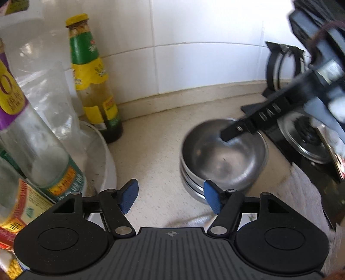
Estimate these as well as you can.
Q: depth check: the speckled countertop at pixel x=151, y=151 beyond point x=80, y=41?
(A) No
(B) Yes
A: (B) Yes
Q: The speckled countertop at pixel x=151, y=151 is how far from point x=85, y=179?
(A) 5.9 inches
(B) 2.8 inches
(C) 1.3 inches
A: (A) 5.9 inches
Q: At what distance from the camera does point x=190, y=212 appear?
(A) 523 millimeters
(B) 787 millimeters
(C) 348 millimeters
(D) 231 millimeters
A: (D) 231 millimeters
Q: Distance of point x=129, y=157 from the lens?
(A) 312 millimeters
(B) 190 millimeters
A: (A) 312 millimeters
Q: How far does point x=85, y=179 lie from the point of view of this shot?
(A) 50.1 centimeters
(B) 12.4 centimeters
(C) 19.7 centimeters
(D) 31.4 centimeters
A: (C) 19.7 centimeters
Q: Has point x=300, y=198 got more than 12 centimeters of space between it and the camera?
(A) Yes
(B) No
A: (A) Yes
